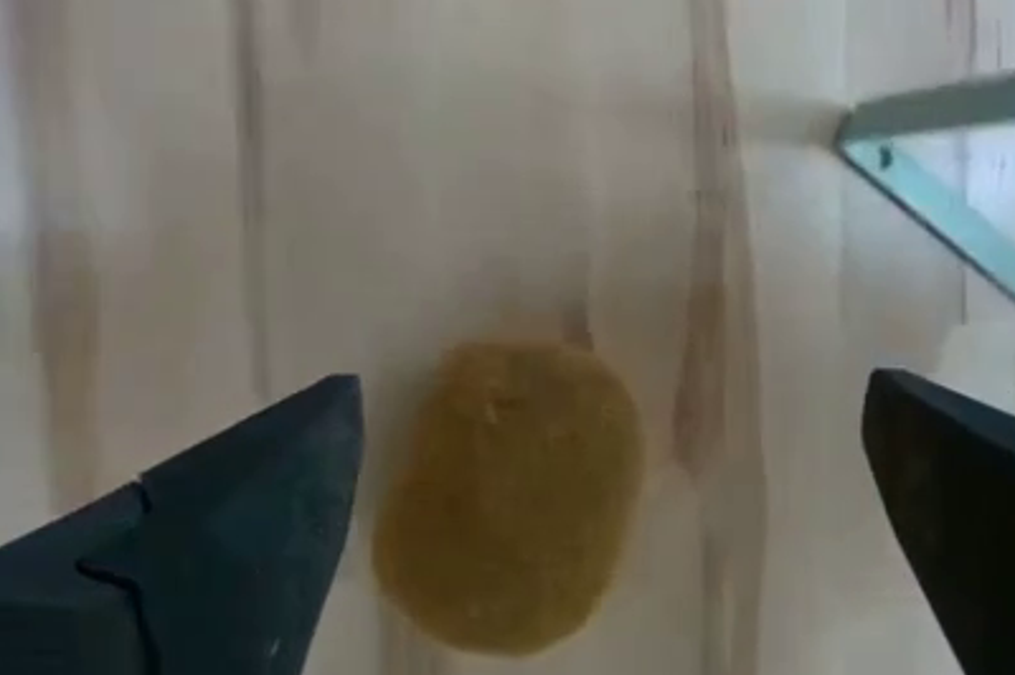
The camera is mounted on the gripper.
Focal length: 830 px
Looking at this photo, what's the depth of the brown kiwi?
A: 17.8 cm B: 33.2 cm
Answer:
A
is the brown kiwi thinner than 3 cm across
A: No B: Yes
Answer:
A
